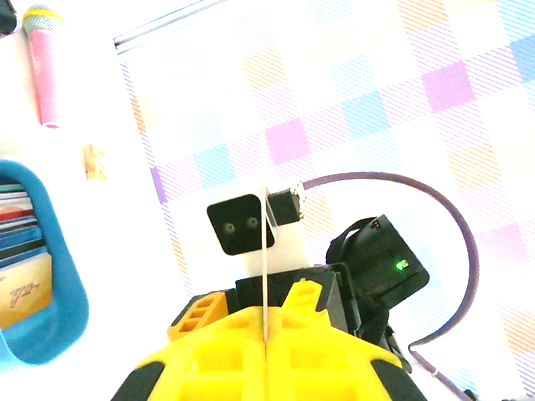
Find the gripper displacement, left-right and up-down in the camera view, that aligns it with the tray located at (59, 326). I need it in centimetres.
21.3 centimetres left / 19.4 centimetres down.
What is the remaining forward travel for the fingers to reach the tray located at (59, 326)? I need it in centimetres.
18.1 centimetres.
